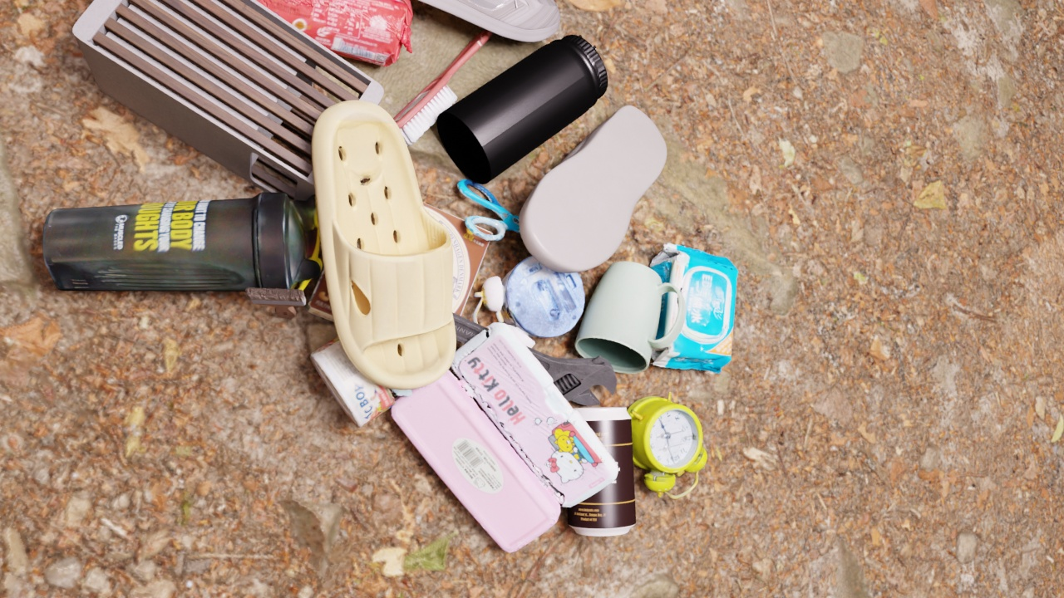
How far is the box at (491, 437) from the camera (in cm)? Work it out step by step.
Edges: (461, 346), (577, 504)
Physical size across the line of sight ≈ 19.5 cm
Size in the image = √((577 - 461)² + (504 - 346)²) = 196 px
Focal length ≈ 760 px
Distance from the camera = focal length · physical size / size in the image = 760 · 19.5 / 196 = 75.6 cm
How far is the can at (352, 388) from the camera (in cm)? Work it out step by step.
Edges: (318, 348), (380, 414)
Physical size across the line of sight ≈ 8.6 cm
Size in the image = √((380 - 318)² + (414 - 348)²) = 91 px
Distance from the camera = focal length · physical size / size in the image = 760 · 8.6 / 91 = 71.8 cm
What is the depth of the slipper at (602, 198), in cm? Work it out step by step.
Edges: (533, 257), (659, 130)
Physical size across the line of sight ≈ 19.8 cm
Size in the image = √((659 - 533)² + (257 - 130)²) = 179 px
Distance from the camera = focal length · physical size / size in the image = 760 · 19.8 / 179 = 84.1 cm
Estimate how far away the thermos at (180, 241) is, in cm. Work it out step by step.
Edges: (43, 249), (316, 239)
Physical size across the line of sight ≈ 24.4 cm
Size in the image = √((316 - 43)² + (249 - 239)²) = 273 px
Distance from the camera = focal length · physical size / size in the image = 760 · 24.4 / 273 = 67.9 cm
